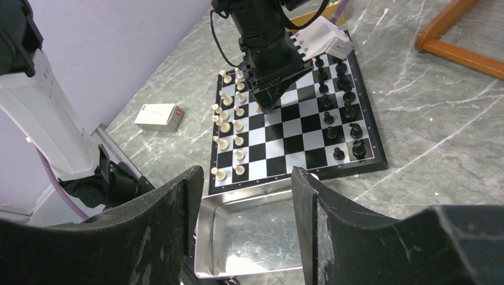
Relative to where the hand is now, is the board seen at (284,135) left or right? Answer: right
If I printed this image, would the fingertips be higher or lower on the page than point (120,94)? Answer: lower
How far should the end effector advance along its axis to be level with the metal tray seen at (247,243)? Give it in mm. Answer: roughly 49 millimeters
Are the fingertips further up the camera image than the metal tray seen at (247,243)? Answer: yes
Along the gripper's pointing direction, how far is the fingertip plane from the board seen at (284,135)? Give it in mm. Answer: roughly 205 millimeters
